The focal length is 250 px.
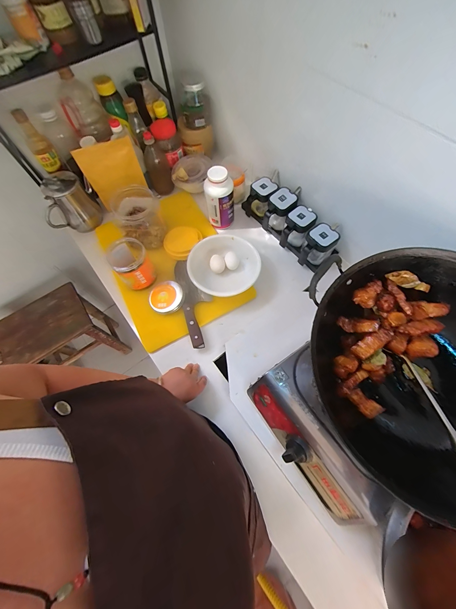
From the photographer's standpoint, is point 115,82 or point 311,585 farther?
point 115,82

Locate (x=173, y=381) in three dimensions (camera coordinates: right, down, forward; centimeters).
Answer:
(-11.2, 15.8, 51.1)

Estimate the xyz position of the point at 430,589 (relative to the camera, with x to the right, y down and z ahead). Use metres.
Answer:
(0.324, 0.456, 0.401)

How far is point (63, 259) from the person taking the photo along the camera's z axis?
1.070m

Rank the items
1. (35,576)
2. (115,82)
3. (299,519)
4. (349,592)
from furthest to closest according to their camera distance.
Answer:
1. (115,82)
2. (299,519)
3. (349,592)
4. (35,576)

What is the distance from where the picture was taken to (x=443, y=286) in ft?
1.433

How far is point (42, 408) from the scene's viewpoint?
8.65 inches

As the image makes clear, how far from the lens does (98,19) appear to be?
0.608 meters

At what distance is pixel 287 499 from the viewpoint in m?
0.638

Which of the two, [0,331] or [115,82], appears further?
[0,331]

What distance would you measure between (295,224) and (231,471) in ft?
1.968

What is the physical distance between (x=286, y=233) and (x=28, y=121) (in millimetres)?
754

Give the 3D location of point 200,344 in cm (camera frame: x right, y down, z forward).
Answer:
(-6.8, 10.0, 62.8)

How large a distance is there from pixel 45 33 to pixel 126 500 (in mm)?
949

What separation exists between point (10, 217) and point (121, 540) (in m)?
1.054

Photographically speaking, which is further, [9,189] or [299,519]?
[9,189]

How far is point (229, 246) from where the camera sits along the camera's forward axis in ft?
2.315

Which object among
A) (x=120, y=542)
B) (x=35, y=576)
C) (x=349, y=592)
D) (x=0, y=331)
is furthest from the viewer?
(x=0, y=331)

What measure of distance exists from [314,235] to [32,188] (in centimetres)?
82.7

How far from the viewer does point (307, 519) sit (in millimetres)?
586

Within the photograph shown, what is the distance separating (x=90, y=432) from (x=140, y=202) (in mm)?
683

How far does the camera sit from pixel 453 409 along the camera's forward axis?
420 mm

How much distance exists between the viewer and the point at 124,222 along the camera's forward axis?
26.34 inches
